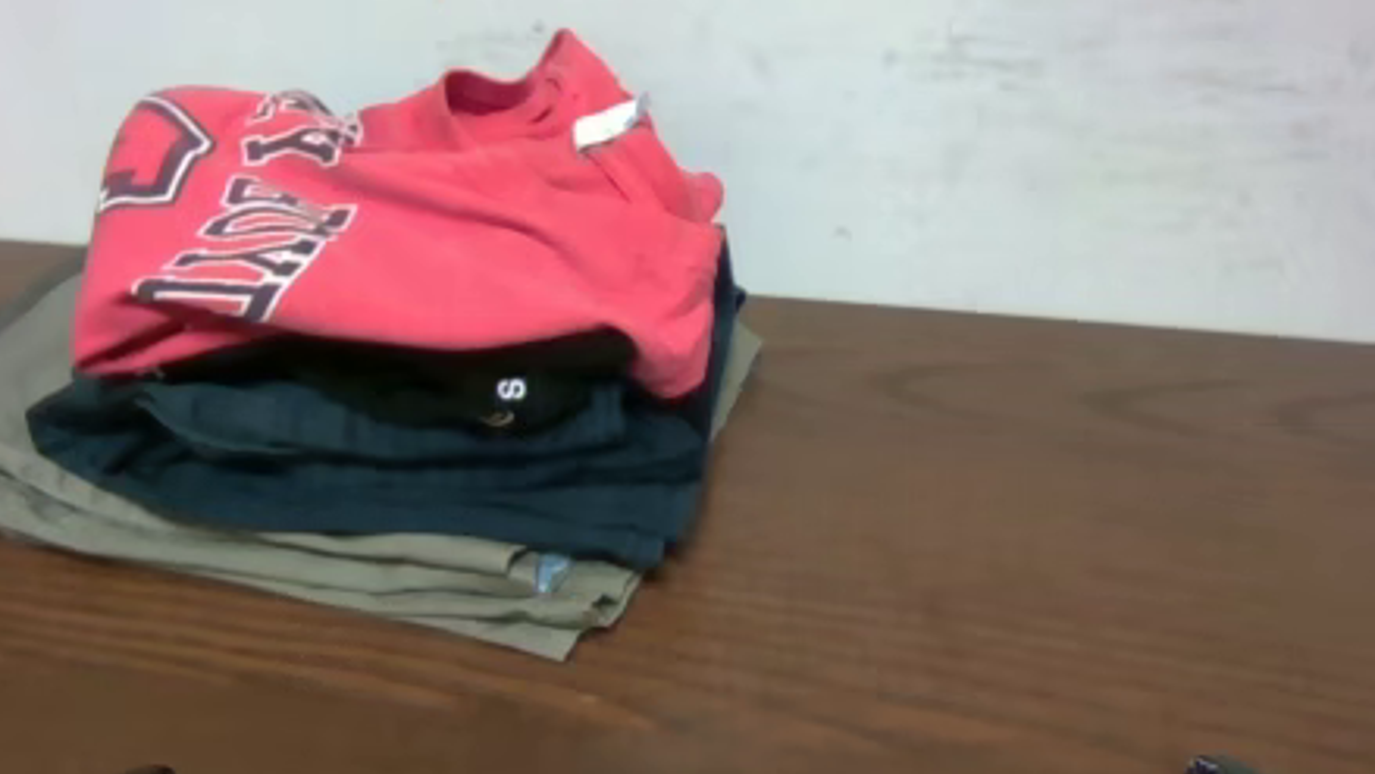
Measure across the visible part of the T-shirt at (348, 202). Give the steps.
Physical span ≈ 22.2 cm
Edges: (101, 192), (711, 218)
Apparent span = √((711 - 101)² + (218 - 192)²) = 611 px
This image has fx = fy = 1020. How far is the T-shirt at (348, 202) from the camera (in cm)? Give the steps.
Depth = focal length × physical span / apparent span = 1020 × 22.2 / 611 = 37.1 cm
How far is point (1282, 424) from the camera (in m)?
0.501
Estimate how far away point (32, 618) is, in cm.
34.7
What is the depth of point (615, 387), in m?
0.359
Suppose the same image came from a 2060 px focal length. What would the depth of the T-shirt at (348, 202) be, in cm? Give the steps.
Depth = focal length × physical span / apparent span = 2060 × 22.2 / 611 = 74.8 cm
